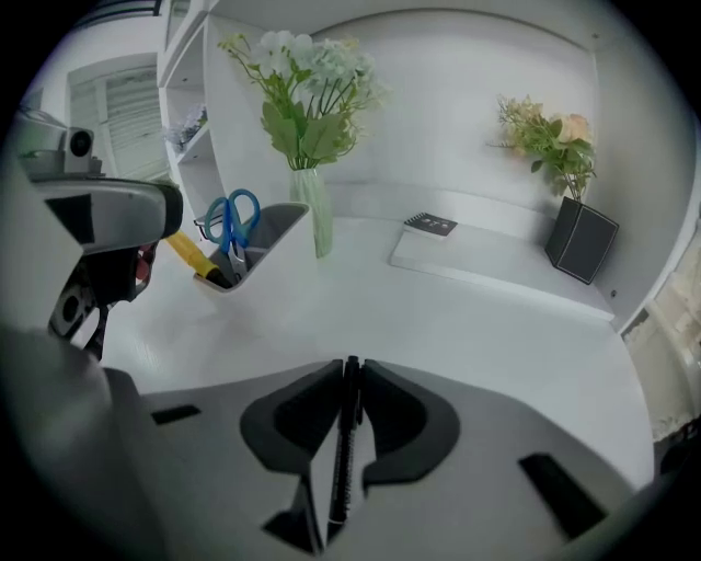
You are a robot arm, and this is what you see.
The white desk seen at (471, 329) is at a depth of 13.8 centimetres.
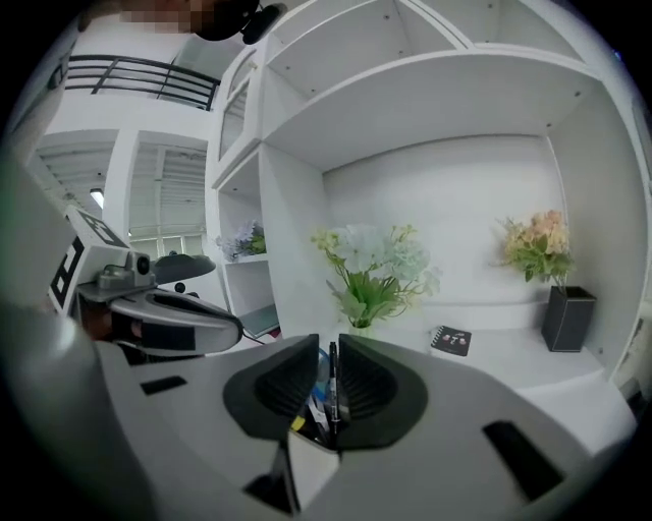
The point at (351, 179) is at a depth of 43.6 centimetres.
